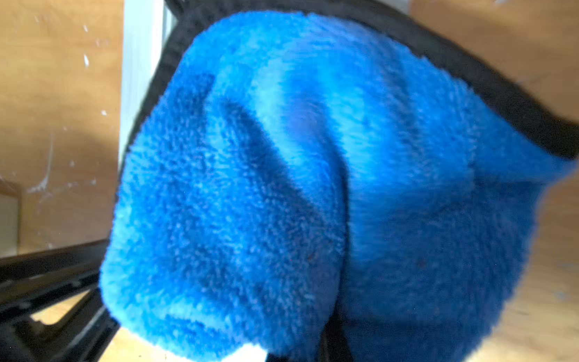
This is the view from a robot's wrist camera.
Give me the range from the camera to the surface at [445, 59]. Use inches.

Estimated at 3.7 inches.

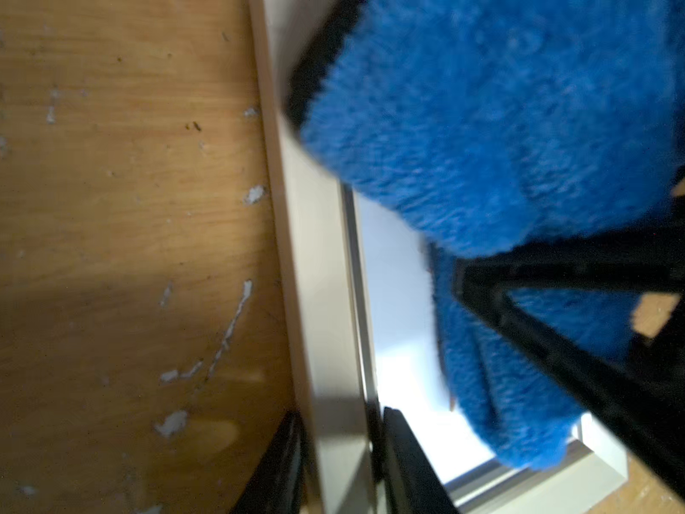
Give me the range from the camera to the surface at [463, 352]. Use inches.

Estimated at 4.0 inches.

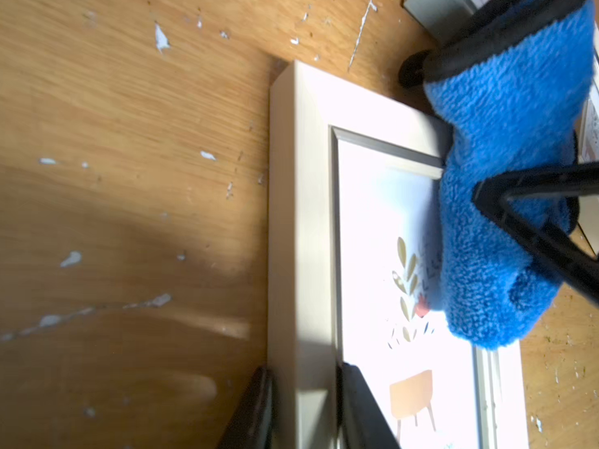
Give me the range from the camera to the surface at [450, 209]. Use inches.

Estimated at 5.1 inches.

